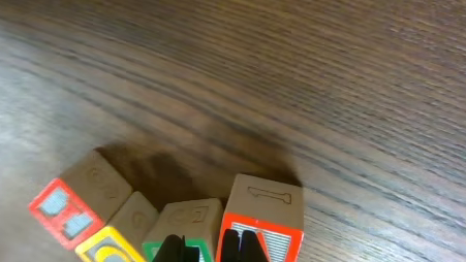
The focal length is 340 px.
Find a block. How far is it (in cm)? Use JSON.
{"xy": [265, 210], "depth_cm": 13.0}
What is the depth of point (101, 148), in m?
0.171
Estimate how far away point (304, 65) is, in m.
0.128
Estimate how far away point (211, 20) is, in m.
0.132
